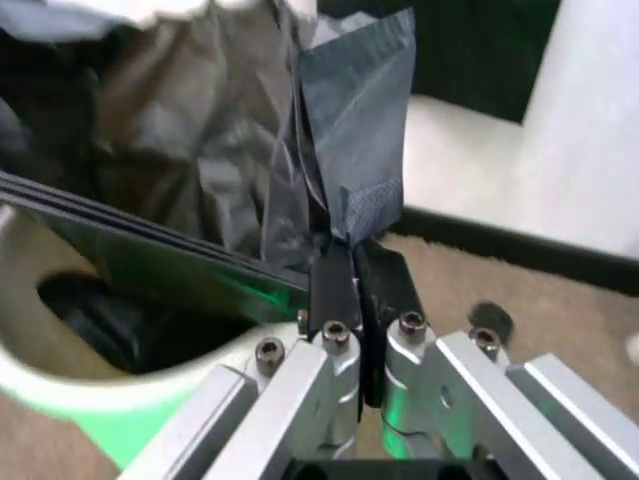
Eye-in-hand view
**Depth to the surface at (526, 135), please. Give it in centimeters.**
48.4 cm

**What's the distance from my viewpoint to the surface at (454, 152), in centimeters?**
53.6 cm

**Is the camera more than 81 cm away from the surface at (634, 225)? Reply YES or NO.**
NO

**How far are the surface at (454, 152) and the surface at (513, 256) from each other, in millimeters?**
181 mm

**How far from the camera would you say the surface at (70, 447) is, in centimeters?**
41.0 cm

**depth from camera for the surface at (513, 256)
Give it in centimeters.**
57.2 cm

